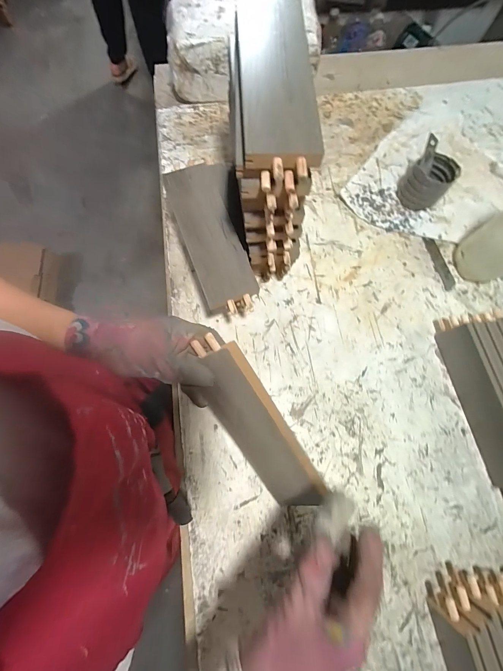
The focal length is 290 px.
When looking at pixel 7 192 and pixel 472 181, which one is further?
pixel 7 192

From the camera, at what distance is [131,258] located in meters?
1.718

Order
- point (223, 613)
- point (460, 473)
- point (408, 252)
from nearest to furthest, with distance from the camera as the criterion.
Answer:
point (223, 613), point (460, 473), point (408, 252)

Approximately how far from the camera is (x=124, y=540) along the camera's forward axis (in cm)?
18.2

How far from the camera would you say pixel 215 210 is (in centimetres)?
38.9

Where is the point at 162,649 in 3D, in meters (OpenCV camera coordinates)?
(-0.293, 1.026, 0.959)

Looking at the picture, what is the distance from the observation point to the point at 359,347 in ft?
1.372

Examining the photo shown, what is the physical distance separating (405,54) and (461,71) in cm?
12.5

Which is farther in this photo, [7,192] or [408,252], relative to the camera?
[7,192]

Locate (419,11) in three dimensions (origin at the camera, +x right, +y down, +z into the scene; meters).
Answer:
(0.667, -1.290, 1.167)

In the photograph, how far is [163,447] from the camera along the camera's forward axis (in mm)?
338

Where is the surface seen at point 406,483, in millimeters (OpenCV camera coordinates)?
(197, 188, 373)

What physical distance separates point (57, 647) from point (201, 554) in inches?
9.16

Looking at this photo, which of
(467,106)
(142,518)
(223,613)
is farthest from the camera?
(467,106)

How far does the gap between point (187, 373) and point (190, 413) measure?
124 millimetres

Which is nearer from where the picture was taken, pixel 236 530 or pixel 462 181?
pixel 236 530

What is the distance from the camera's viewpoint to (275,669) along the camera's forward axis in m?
0.193

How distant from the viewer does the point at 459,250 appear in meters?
0.449

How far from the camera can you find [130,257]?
67.62 inches

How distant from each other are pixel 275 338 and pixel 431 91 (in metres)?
0.575

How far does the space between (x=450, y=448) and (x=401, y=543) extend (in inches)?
5.25

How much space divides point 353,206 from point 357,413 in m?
0.328

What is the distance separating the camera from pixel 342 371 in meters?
0.409
